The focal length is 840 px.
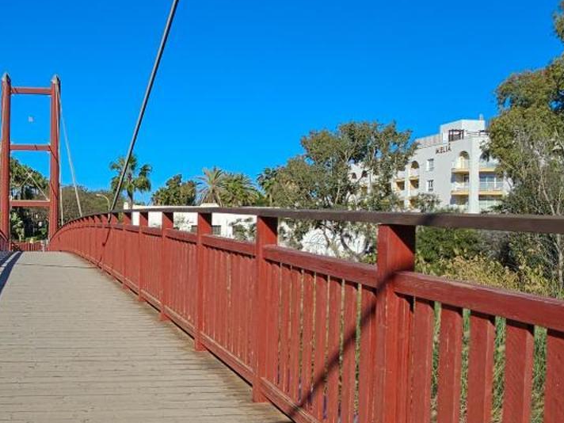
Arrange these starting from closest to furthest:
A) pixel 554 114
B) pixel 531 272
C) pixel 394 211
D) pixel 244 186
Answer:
pixel 394 211, pixel 531 272, pixel 554 114, pixel 244 186

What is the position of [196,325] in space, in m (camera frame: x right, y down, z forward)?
(-0.59, 0.77, 5.69)

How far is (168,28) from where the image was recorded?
10003 millimetres

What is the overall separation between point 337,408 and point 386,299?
83 cm

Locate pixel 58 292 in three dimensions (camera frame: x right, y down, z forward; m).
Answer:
(-2.55, 0.93, 9.30)

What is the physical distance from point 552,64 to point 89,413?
39873 mm

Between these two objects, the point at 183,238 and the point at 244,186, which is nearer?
the point at 183,238

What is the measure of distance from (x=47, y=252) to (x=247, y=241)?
762 inches

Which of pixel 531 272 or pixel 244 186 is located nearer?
pixel 531 272

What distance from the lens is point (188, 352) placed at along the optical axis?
5658 millimetres

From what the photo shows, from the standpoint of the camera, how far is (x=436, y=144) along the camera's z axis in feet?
255

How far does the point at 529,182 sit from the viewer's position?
3378 centimetres

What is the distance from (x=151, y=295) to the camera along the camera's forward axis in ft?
25.5

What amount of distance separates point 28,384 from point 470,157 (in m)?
64.9

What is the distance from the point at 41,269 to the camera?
13.1 m

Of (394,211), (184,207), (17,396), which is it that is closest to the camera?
(394,211)

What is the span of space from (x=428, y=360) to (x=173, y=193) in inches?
2948

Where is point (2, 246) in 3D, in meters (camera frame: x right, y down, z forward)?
(-8.62, 1.09, 24.90)

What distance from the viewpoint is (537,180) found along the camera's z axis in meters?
33.3

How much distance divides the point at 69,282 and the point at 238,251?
6656 millimetres

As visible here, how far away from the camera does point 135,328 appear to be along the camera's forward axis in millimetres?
6696

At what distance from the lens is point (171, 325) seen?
6.76m

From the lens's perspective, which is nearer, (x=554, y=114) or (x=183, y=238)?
(x=183, y=238)
